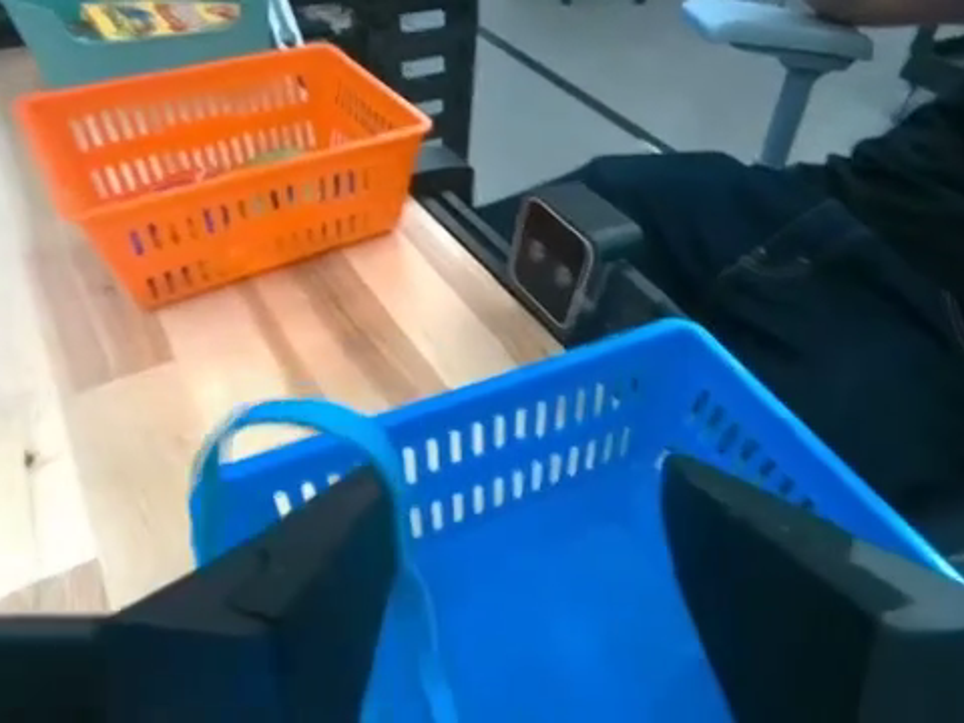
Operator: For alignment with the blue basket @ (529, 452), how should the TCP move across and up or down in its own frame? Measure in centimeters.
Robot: right 0.5 cm; down 3.8 cm
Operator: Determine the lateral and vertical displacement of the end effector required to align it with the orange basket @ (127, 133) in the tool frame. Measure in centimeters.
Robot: left 18.2 cm; up 5.5 cm
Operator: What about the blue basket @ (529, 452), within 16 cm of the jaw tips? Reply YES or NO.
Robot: YES
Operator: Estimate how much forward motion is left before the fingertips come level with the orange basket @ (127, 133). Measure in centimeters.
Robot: approximately 23.8 cm
